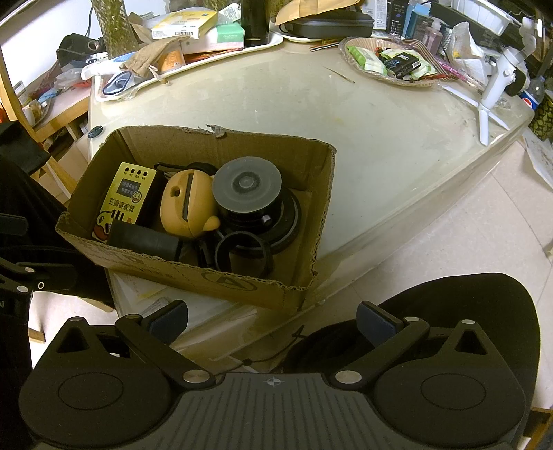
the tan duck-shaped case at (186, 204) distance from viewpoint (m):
0.214
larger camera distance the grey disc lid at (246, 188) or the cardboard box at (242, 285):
grey disc lid
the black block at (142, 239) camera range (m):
0.200
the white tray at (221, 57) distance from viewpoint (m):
0.416
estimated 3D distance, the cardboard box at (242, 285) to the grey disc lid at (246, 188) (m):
0.081
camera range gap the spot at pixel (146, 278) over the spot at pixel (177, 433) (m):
0.187
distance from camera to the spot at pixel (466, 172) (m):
0.329
